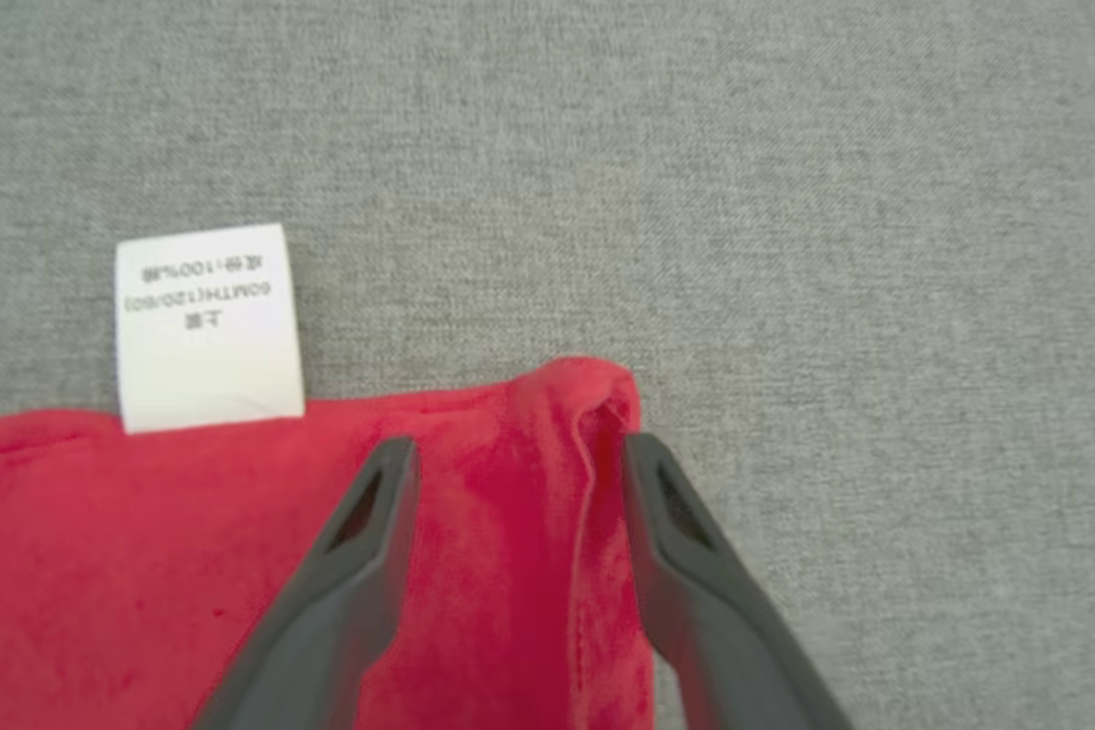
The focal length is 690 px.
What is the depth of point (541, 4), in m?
0.145
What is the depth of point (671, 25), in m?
0.148
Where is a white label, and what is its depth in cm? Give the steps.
Location: (207, 327)
Edges: (193, 232), (214, 423)
Size in the image = √((214 − 193)² + (423 − 232)²) = 192 px
True size ≈ 3.0 cm
Distance from the camera = focal length × true size / size in the image = 690 × 3.0 / 192 = 10.8 cm
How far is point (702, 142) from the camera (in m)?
0.140
